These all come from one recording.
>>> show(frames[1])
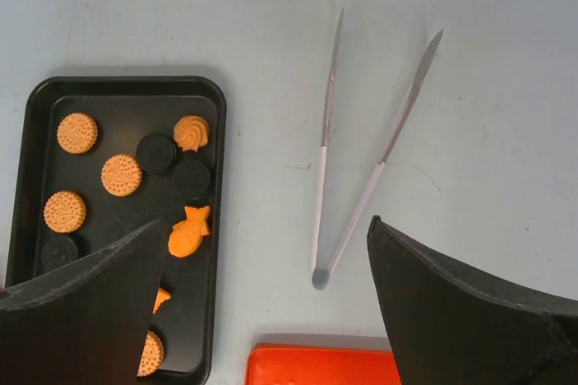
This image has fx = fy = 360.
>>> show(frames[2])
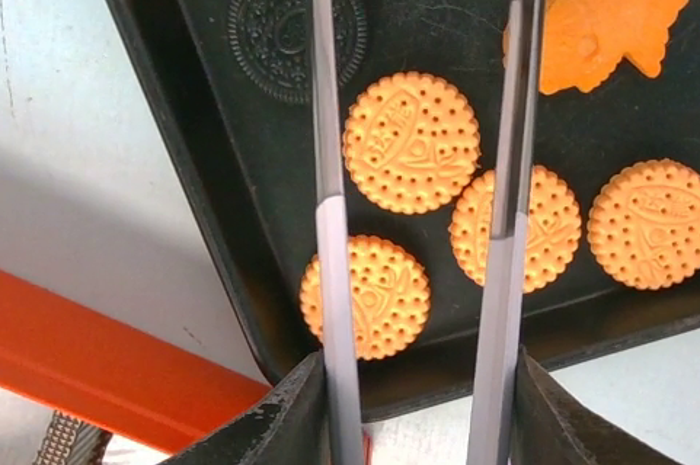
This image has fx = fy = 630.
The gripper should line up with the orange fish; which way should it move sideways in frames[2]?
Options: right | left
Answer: right
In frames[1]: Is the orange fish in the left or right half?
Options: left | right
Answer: left
